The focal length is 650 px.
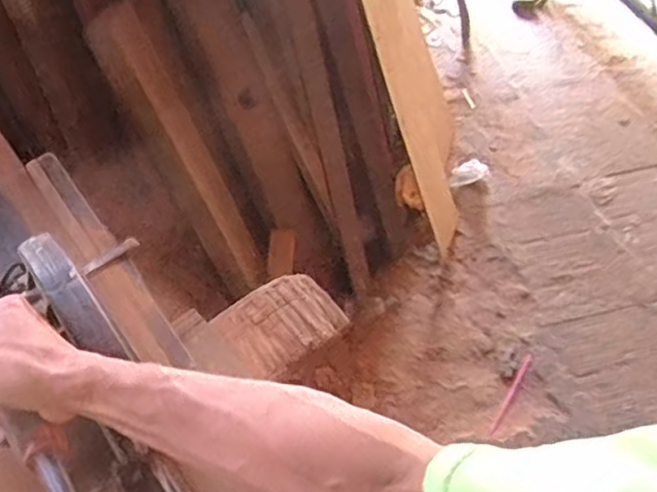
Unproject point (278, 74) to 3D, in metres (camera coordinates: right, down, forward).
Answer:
(-0.103, -0.350, 1.310)

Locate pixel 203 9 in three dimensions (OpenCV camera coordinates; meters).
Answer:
(-0.250, -0.474, 1.280)

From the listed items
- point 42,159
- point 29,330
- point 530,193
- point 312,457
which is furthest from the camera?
point 530,193

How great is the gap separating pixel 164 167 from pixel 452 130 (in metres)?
0.850

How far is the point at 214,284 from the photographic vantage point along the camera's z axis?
1.400 m

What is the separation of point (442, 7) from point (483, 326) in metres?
0.985

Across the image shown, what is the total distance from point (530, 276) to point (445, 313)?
0.807 ft

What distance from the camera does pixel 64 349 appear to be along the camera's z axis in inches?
17.71

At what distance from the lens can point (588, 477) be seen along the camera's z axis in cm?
31.3

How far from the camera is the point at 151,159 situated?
1.289 m

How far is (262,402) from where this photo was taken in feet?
1.367

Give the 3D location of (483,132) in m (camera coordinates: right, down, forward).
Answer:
(0.445, -0.327, 1.883)

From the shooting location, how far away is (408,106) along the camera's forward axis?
1474mm

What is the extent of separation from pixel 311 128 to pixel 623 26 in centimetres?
92.6

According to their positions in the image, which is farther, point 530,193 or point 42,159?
point 530,193

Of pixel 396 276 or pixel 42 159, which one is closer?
pixel 42 159

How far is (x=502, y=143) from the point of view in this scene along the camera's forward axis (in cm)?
187.7

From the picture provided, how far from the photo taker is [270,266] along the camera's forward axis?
1389mm

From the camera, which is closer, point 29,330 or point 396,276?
point 29,330

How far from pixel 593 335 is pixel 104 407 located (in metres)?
1.367

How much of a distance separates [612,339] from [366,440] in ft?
4.358

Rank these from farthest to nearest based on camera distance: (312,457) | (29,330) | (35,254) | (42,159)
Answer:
(42,159) → (35,254) → (29,330) → (312,457)

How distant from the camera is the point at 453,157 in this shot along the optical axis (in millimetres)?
1757
